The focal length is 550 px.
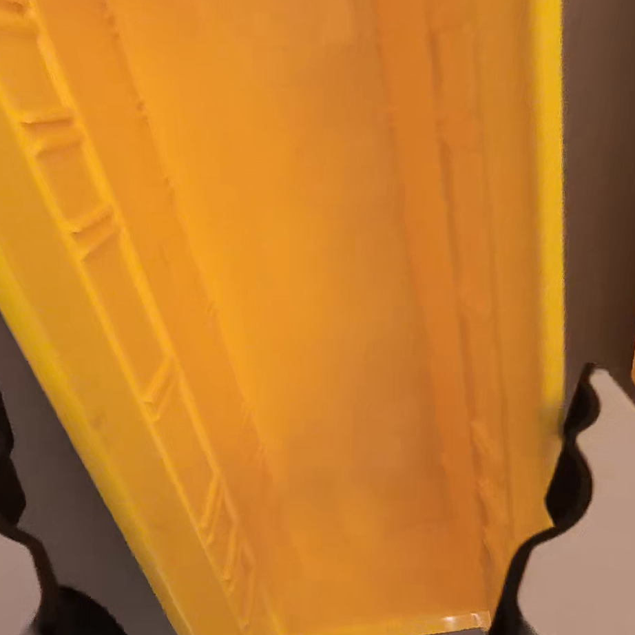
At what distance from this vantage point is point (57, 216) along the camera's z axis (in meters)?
0.126

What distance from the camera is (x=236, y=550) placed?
0.612 ft

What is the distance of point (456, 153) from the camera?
0.147 m

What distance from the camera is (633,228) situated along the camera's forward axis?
0.264 m

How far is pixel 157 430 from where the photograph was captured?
5.88 inches

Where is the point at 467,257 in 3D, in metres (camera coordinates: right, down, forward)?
(0.039, -0.014, 0.154)

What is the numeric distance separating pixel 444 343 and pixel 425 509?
9.6cm

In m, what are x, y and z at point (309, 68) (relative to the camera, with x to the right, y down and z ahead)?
(-0.003, -0.078, 0.192)

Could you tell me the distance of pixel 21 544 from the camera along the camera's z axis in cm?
7.3

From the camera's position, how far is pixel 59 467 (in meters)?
0.305

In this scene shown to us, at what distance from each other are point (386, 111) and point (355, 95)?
11 millimetres

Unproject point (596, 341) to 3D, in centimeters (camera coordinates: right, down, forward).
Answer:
(13.7, 1.5, 28.4)

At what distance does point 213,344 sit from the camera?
8.36 inches

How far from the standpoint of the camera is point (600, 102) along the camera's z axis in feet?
0.804

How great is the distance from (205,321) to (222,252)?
27 mm
